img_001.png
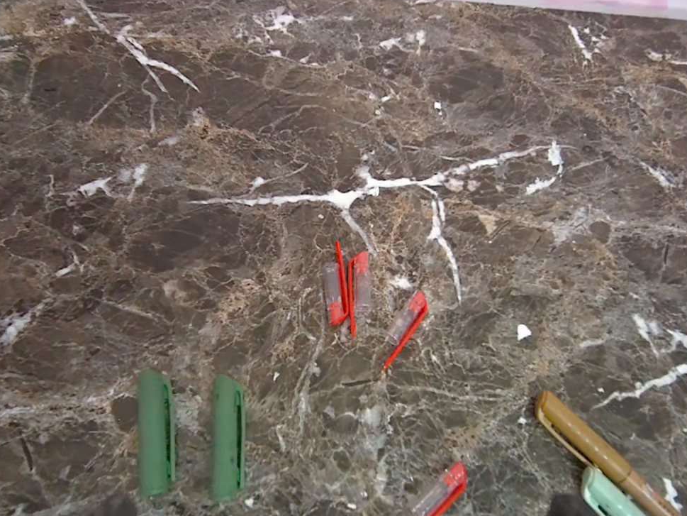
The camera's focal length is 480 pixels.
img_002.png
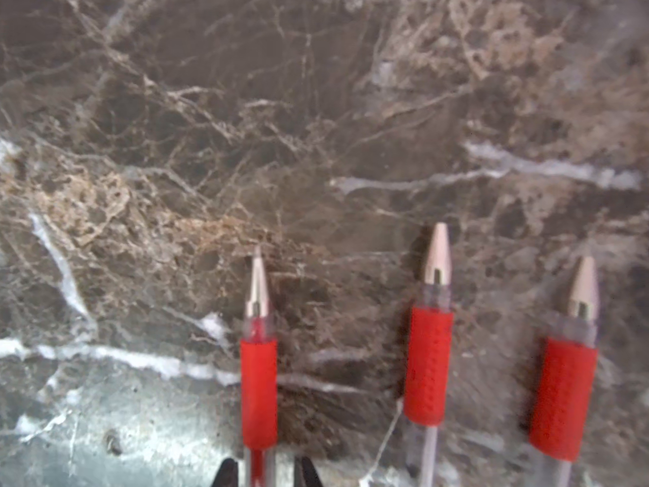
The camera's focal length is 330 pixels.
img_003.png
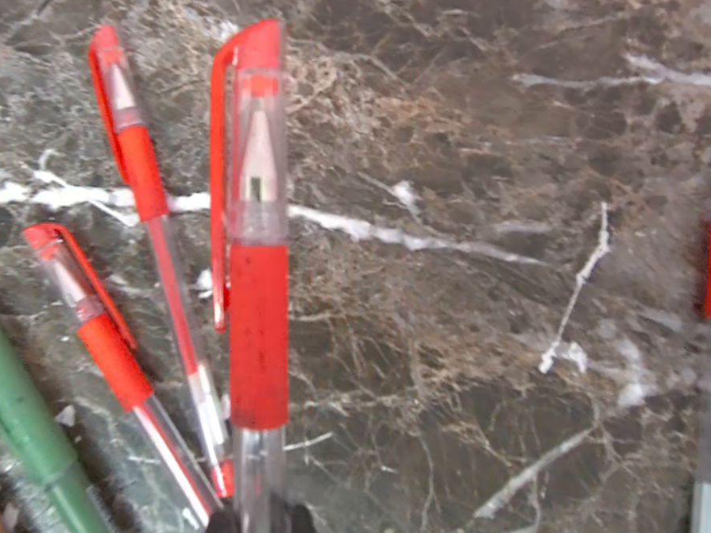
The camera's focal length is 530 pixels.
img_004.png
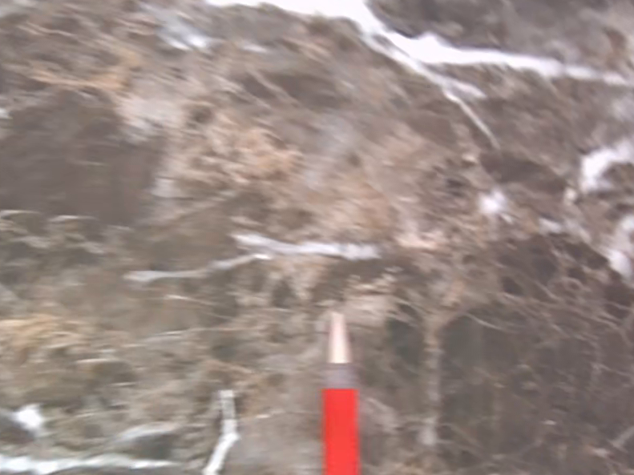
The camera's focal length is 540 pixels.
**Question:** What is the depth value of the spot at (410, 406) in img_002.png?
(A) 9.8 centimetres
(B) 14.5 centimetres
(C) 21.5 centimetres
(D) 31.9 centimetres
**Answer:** A

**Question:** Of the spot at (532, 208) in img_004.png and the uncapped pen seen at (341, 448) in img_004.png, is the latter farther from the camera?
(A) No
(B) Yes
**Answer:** A

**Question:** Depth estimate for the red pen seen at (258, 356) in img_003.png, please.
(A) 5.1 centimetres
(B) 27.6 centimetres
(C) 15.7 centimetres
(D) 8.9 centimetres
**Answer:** D

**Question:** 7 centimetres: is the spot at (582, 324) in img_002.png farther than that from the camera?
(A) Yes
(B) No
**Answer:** A

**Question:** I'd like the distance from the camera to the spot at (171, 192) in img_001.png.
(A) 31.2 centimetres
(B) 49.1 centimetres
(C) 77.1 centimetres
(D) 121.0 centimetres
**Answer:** A

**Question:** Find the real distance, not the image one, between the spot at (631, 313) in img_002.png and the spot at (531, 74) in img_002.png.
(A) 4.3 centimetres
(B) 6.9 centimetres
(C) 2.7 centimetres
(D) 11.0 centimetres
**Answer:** B

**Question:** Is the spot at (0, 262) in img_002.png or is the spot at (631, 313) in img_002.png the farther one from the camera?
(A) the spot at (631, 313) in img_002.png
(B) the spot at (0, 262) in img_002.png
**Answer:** A

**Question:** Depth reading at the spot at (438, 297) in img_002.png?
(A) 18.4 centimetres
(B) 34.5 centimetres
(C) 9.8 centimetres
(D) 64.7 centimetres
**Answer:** C

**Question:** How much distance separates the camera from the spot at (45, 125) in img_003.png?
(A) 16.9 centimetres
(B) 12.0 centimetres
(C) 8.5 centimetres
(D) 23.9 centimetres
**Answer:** A

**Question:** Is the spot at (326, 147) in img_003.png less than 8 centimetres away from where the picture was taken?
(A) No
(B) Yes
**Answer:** A

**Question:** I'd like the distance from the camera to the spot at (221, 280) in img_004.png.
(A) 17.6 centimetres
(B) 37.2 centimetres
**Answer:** A

